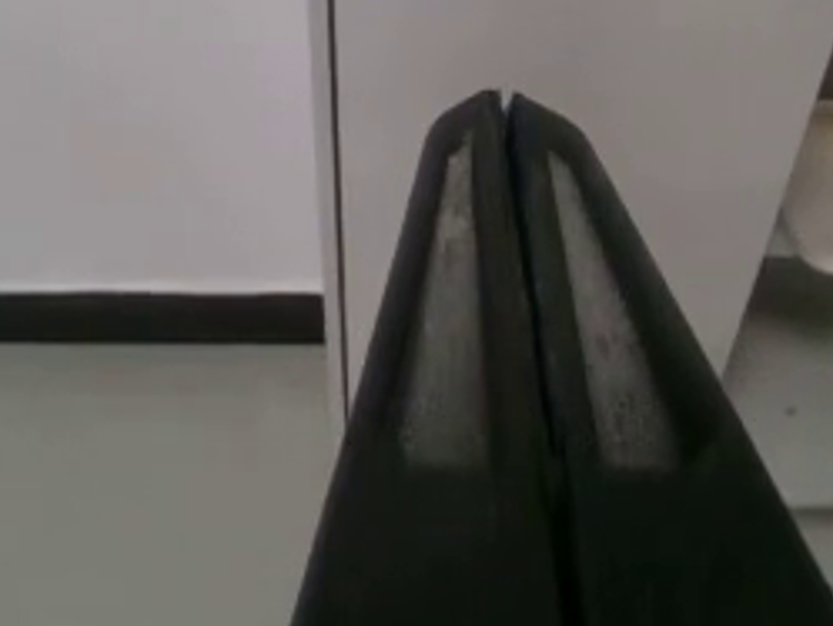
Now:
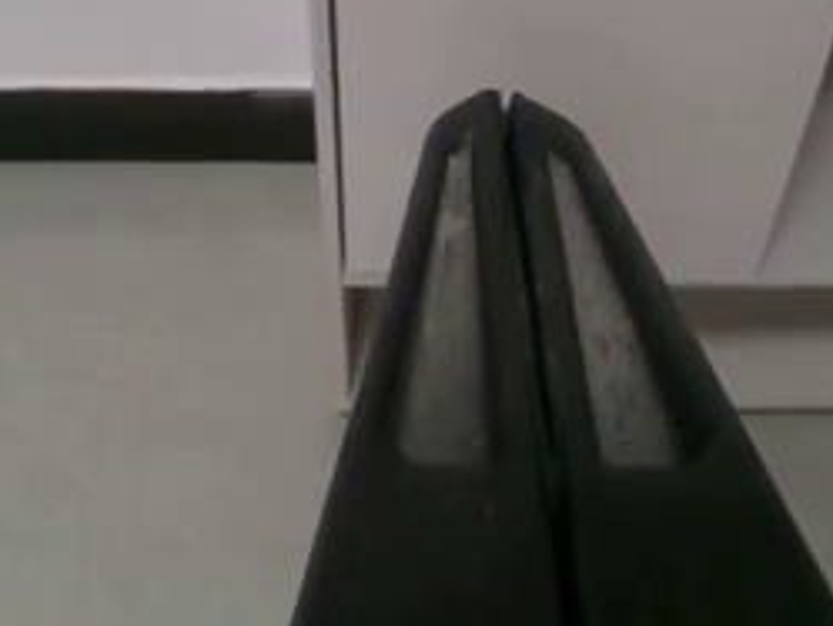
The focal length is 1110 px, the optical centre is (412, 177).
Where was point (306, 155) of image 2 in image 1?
[313, 338]
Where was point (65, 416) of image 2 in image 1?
[122, 589]
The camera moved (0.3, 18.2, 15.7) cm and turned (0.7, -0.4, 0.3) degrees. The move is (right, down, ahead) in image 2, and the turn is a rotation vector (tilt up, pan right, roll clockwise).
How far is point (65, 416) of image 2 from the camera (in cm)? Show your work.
Same point in image 1: (122, 589)
Lens distortion: small
Without the rotation = (122, 589) rotated by (-0.7, 0.4, -0.3) degrees = (131, 605)
Shift in y = 605 - 416 = 189 px
Pixels from centre = 605 - 177 = 428 px
Depth = (focal length * move down - pixels from centre * move ahead) / shift = (1110 * 18.2 - 428 * 15.7) / 189 = (20202 - 6719.6) / 189 = 13482.4 / 189 = 71.3 cm
